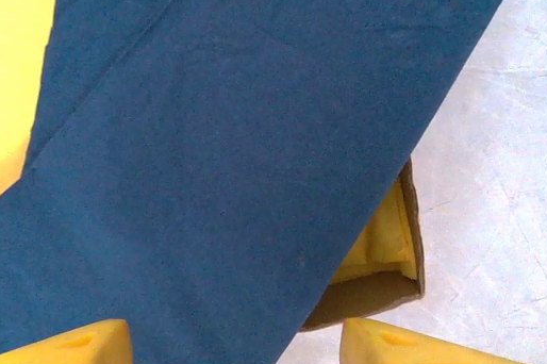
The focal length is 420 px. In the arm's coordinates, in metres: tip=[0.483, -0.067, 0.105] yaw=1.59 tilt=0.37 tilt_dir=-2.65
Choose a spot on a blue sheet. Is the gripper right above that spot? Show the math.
Blue sheet: at (198, 192)
Spot straight below the gripper: (251, 290)
Error right in the image ≈ -0.016 m
Error up in the image ≈ 0.028 m
Image right, in the arm's axes = (cos(yaw), sin(yaw)) = (cos(1.59), sin(1.59)) = (-0.019, 1.000)
Image up, in the arm's axes = (-sin(yaw), cos(yaw)) = (-1.000, -0.019)
Move = error right × image right + error up × image up = -0.016 × (-0.019, 1.000) + 0.028 × (-1.000, -0.019) = (-0.028, -0.017) m
New position = tip + move = (0.483, -0.067) + (-0.028, -0.017) = (0.455, -0.084) m
Length of the move = √((-0.028)² + (-0.017)²) = 0.033 m
Lined up (within 0.02 m)? 0.033 ≥ 0.02, so no
